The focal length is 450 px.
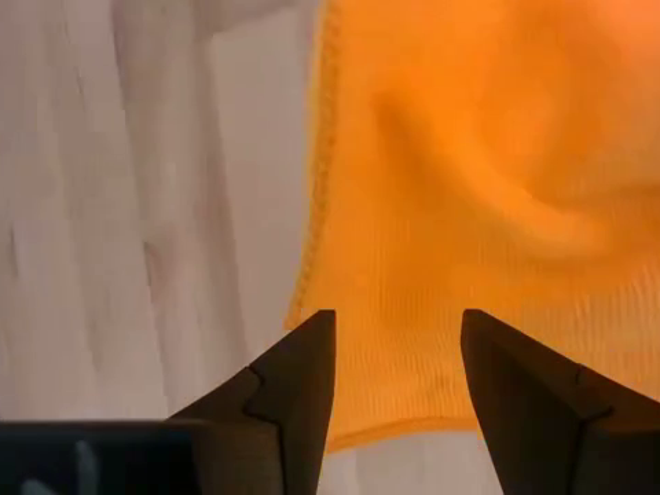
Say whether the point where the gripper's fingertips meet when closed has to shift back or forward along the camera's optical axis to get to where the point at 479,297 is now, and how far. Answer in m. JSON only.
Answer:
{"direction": "forward", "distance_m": 0.032}

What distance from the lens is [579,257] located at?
0.124 metres

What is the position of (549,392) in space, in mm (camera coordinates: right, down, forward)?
(33, 22, 65)

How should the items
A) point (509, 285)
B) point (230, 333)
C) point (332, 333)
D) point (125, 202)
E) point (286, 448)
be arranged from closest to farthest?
point (286, 448) → point (332, 333) → point (509, 285) → point (230, 333) → point (125, 202)

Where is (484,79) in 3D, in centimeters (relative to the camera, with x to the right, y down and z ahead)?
(4.7, -5.1, 13.3)

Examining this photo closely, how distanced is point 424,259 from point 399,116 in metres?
0.047

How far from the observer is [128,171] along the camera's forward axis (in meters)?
0.209

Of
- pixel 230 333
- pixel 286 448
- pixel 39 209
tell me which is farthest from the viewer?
pixel 39 209

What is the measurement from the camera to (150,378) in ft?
0.694

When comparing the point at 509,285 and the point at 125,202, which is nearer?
the point at 509,285

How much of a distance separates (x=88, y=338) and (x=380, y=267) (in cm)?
16.0

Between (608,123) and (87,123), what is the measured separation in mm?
218

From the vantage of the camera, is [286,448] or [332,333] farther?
[332,333]

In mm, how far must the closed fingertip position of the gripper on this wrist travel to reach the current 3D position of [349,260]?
53

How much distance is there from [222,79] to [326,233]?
7.9 centimetres

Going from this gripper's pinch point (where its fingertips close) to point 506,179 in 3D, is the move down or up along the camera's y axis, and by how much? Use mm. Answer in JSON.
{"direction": "up", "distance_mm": 40}

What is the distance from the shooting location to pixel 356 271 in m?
0.157

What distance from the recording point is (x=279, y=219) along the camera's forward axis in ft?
0.578

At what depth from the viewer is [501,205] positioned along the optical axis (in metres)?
0.131

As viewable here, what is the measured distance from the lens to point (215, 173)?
18.8 centimetres

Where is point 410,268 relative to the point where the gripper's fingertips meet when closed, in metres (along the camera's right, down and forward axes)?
(0.008, -0.012, 0.041)

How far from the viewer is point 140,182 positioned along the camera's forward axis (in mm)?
206

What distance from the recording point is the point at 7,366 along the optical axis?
25.9cm

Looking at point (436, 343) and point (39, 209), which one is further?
point (39, 209)

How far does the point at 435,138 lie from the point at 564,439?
0.325ft

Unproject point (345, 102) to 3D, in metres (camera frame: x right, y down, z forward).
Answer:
(0.006, -0.050, 0.153)

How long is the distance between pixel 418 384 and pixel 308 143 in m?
0.095
